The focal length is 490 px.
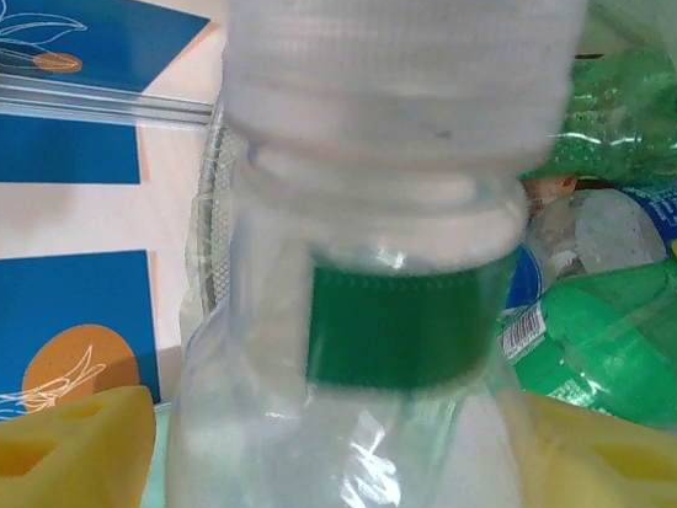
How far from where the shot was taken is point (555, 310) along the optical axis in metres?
0.182

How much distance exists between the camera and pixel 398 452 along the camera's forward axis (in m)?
0.069

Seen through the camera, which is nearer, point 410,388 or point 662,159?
point 410,388

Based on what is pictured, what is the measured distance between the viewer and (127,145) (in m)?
0.767

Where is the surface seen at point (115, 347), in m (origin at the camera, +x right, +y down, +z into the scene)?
(-0.342, 0.144, 0.727)

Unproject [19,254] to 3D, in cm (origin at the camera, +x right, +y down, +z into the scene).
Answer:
(-44.8, 0.0, 65.3)

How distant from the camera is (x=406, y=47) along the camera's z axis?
0.060 meters

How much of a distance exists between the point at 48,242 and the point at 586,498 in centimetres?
76.5

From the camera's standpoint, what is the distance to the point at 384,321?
0.066 meters

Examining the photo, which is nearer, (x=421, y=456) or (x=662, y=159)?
(x=421, y=456)

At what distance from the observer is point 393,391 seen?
0.223 feet

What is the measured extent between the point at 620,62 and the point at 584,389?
149 millimetres

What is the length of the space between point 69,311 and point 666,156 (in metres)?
0.728

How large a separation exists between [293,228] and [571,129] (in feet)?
0.672

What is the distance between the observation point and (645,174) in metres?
0.229

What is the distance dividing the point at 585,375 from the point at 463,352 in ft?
0.402

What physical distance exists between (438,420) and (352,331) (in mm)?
18

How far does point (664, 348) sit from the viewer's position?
0.534 feet

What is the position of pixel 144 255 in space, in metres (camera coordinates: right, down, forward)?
(-0.315, 0.002, 0.771)

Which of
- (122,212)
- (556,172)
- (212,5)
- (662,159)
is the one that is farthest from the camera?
(122,212)

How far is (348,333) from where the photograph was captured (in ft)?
0.221

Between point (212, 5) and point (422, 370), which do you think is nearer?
point (422, 370)

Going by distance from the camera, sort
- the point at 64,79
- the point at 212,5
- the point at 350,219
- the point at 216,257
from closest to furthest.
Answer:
the point at 350,219 < the point at 216,257 < the point at 212,5 < the point at 64,79
